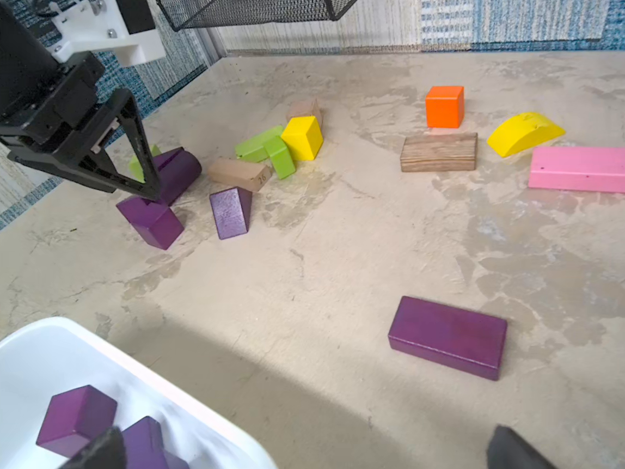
<question>Would you say the flat bar at [447, 337] sits to the left of the claw? Write 1 for yes and 0 for no.</question>
<answer>0</answer>
<question>If the gripper moves 6.2 in forward, will its fingertips undershoot the flat bar at [447, 337]? Write 1 for yes and 0 for no.</question>
<answer>0</answer>
